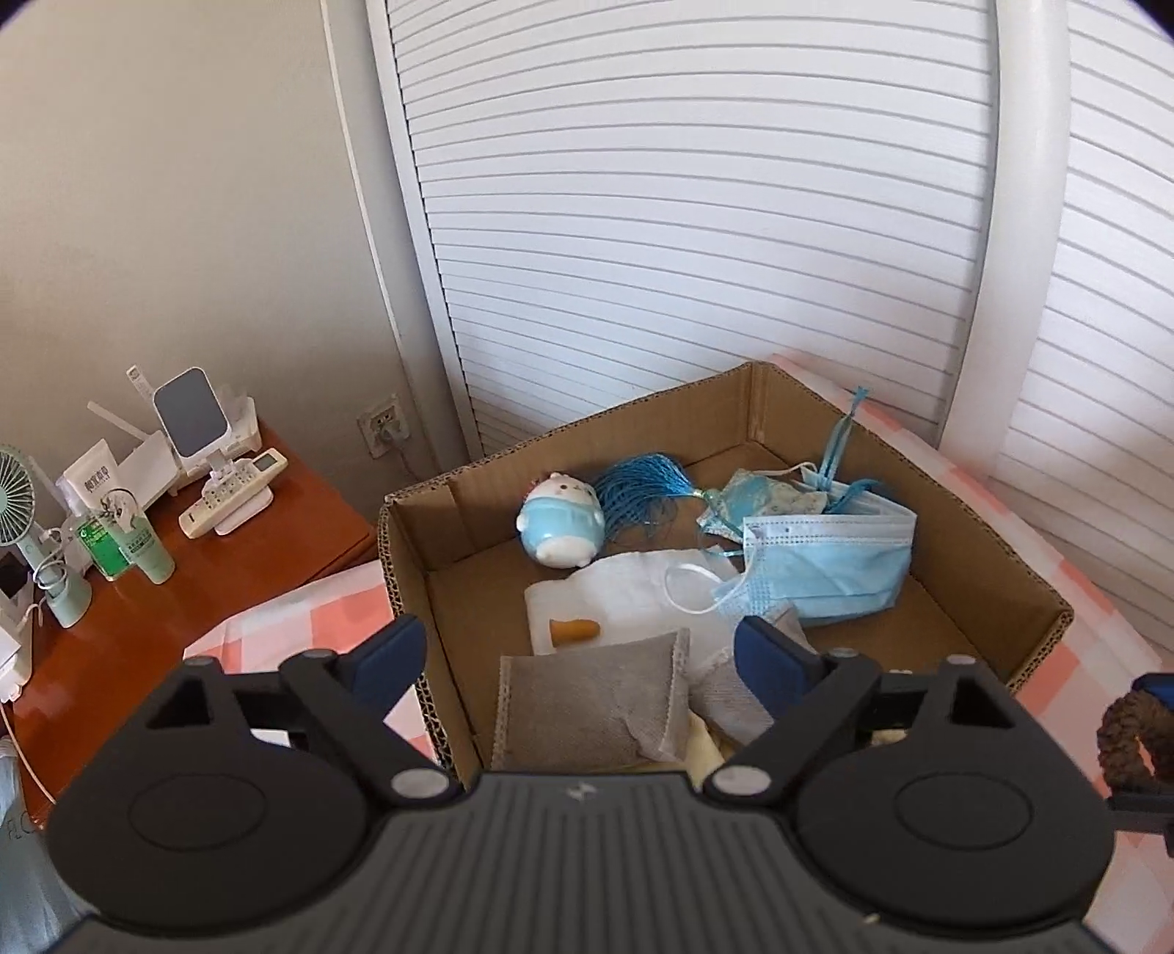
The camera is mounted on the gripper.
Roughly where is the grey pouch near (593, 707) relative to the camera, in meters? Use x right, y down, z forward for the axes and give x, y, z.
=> [0.005, 0.087, 0.213]
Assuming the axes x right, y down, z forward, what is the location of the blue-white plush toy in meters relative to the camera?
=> [-0.011, 0.014, 0.278]
